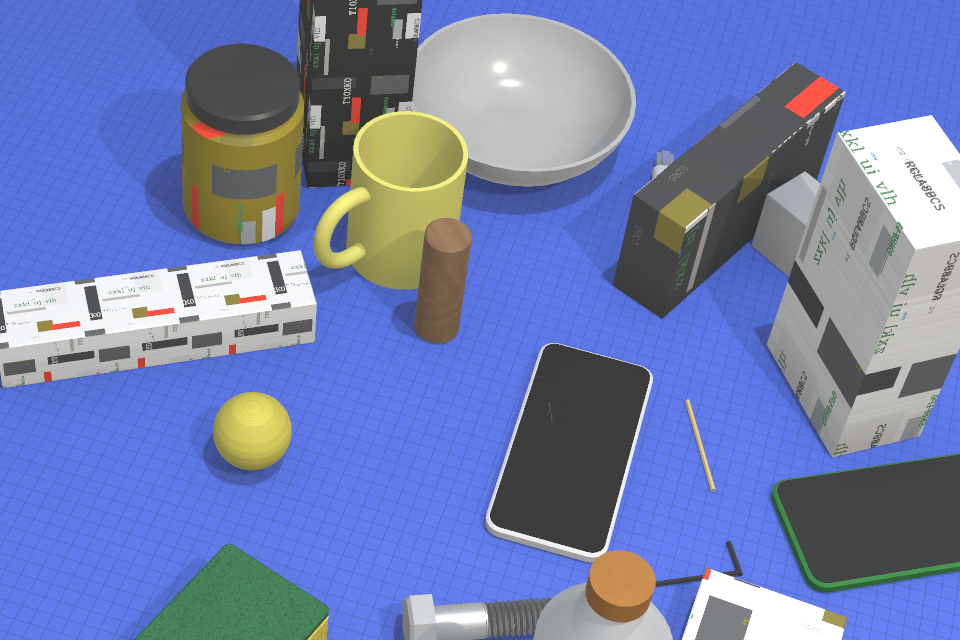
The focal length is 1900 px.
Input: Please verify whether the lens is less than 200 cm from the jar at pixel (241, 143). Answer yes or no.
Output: Yes
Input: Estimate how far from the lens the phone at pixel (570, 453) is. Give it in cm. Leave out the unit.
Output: 110.9
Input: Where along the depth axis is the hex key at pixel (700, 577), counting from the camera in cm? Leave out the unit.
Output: 106.7
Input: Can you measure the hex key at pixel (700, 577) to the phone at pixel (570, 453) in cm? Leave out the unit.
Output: 10.6
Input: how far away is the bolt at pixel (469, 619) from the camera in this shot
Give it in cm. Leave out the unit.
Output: 100.9
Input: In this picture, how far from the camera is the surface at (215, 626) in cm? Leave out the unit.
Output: 97.8
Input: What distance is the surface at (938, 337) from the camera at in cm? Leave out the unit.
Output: 107.5
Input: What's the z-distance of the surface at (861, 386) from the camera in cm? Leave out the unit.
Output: 108.6
